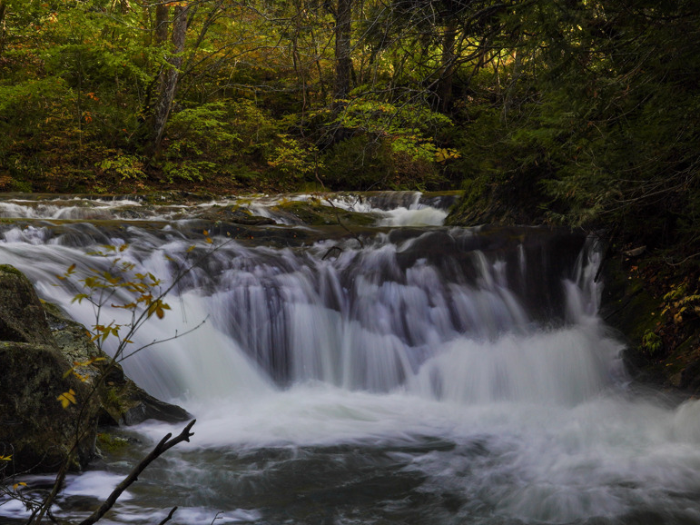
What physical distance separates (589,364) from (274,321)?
366 centimetres

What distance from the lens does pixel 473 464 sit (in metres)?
5.44

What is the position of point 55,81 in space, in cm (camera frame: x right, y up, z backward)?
(-738, 454, -1638)

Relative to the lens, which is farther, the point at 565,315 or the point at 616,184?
the point at 565,315

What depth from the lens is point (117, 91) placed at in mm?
18461

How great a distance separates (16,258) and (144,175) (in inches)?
358

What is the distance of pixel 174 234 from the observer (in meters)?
9.60

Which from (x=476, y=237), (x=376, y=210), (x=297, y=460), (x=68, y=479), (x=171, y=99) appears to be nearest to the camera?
(x=68, y=479)

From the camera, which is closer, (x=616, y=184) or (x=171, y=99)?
(x=616, y=184)

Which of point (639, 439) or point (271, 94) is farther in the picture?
point (271, 94)

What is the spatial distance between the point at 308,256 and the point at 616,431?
460 centimetres

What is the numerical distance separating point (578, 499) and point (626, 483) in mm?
509

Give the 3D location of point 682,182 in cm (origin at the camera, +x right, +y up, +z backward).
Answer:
(285, 69, -572)

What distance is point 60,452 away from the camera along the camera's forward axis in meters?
4.44

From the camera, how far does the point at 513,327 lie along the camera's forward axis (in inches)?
318

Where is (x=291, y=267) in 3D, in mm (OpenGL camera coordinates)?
(-781, -67, -8812)

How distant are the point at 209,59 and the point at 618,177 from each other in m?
14.3

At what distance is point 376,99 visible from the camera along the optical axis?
6087mm

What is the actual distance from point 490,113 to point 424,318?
4.05m

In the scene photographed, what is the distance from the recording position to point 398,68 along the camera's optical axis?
5176mm

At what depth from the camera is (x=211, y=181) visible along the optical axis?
1713 cm

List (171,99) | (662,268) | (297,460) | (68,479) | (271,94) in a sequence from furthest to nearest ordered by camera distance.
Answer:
1. (271,94)
2. (171,99)
3. (662,268)
4. (297,460)
5. (68,479)

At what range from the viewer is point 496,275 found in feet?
27.9
